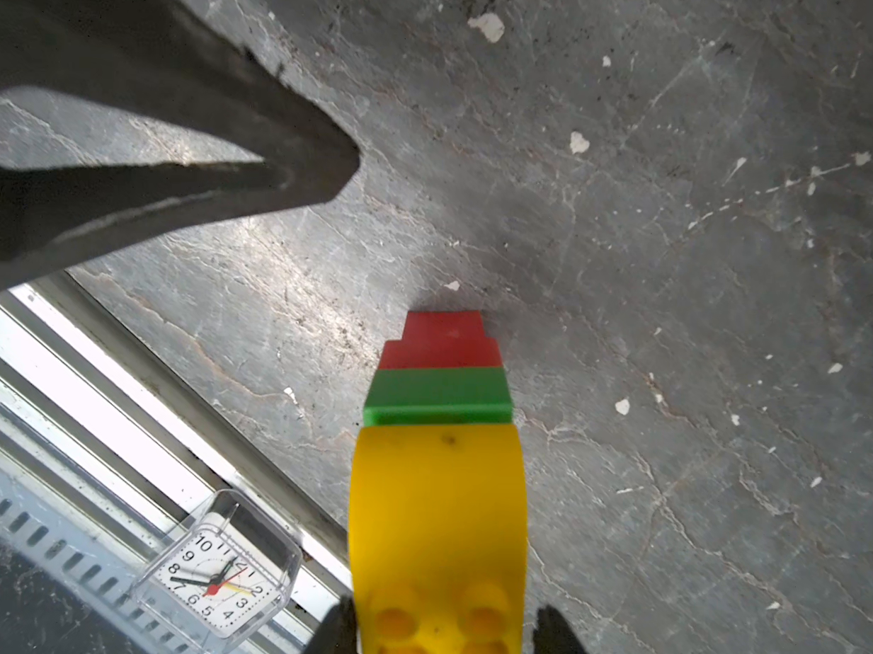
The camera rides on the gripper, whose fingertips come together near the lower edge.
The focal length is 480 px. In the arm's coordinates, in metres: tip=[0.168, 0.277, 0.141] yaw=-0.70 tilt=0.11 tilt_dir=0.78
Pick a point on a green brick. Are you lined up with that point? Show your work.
Green brick: pixel (402, 405)
Spot straight below the gripper: (454, 630)
Offset right in the picture ≈ -0.012 m
Offset up in the picture ≈ 0.034 m
Picture right, in the arm's axes = (cos(yaw), sin(yaw)) = (cos(-0.70), sin(-0.70)) = (0.765, -0.644)
Picture up, in the arm's axes = (-sin(yaw), cos(yaw)) = (0.644, 0.765)
Move = offset right · picture right + offset up · picture up = -0.012 · (0.765, -0.644) + 0.034 · (0.644, 0.765) = (0.013, 0.034) m
Goal = tip + move = (0.168, 0.277) + (0.013, 0.034) = (0.181, 0.311) m
Distance to move = √(0.013² + 0.034²) = 0.036 m
Lined up (within 0.02 m)? 0.036 ≥ 0.02, so no
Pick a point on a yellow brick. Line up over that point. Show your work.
Yellow brick: pixel (440, 488)
Spot straight below the gripper: (454, 630)
Offset right in the picture ≈ -0.003 m
Offset up in the picture ≈ 0.025 m
Picture right, in the arm's axes = (cos(yaw), sin(yaw)) = (cos(-0.70), sin(-0.70)) = (0.765, -0.644)
Picture up, in the arm's axes = (-sin(yaw), cos(yaw)) = (0.644, 0.765)
Move = offset right · picture right + offset up · picture up = -0.003 · (0.765, -0.644) + 0.025 · (0.644, 0.765) = (0.014, 0.021) m
Goal = tip + move = (0.168, 0.277) + (0.014, 0.021) = (0.182, 0.298) m
Distance to move = √(0.014² + 0.021²) = 0.025 m
Lined up already (within 0.02 m)? 0.025 ≥ 0.02, so no
